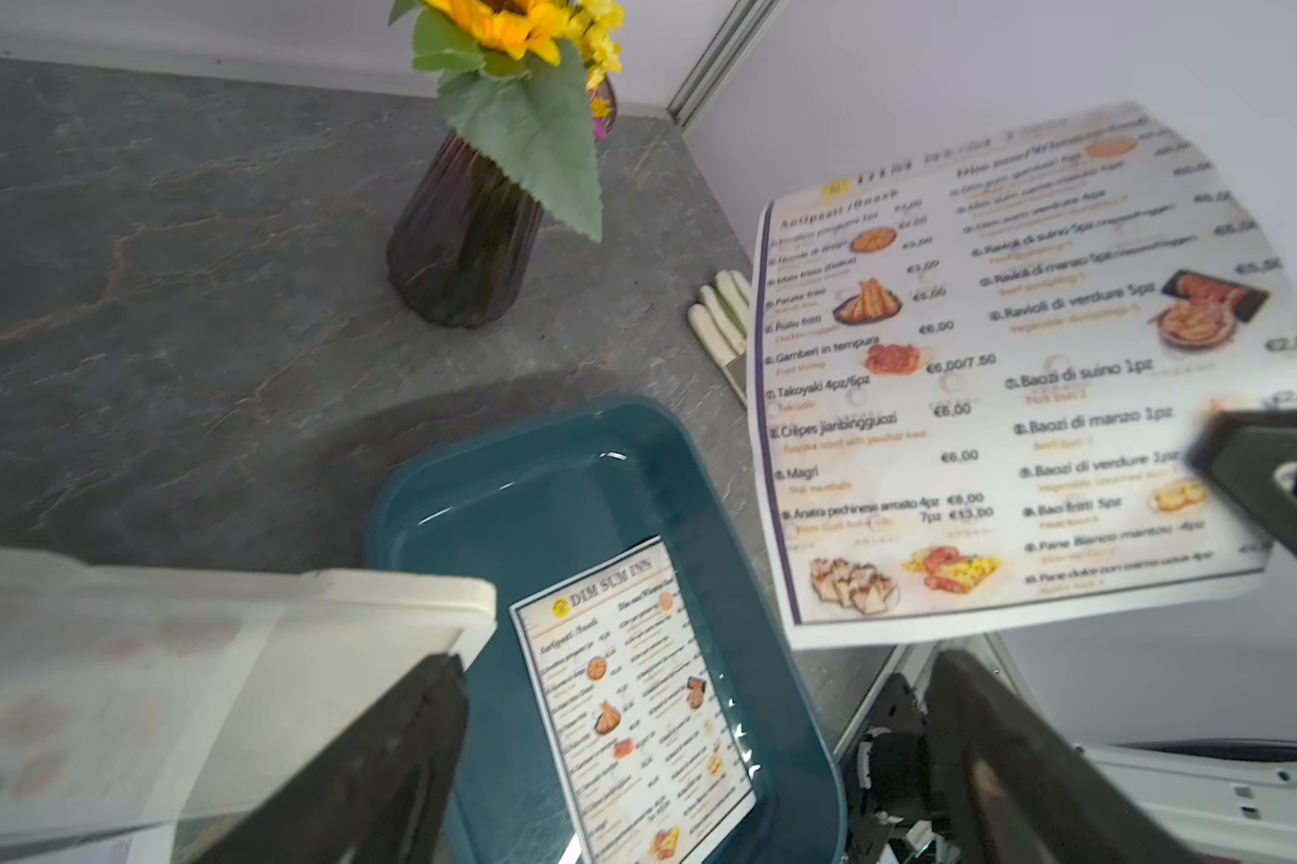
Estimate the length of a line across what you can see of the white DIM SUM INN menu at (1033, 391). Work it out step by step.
Physical span ~ 14.5 cm
Edges: (996, 133), (1066, 619)
Apparent span = sqrt((1066 - 996)**2 + (619 - 133)**2) = 491 px
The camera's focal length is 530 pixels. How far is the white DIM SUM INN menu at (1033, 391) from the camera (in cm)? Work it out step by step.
Depth = focal length * physical span / apparent span = 530 * 14.5 / 491 = 15.7 cm
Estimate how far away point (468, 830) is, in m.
0.318
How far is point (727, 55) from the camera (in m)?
0.749
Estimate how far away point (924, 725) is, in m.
0.548
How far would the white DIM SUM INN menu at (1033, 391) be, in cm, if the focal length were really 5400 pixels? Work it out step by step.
Depth = focal length * physical span / apparent span = 5400 * 14.5 / 491 = 159.5 cm
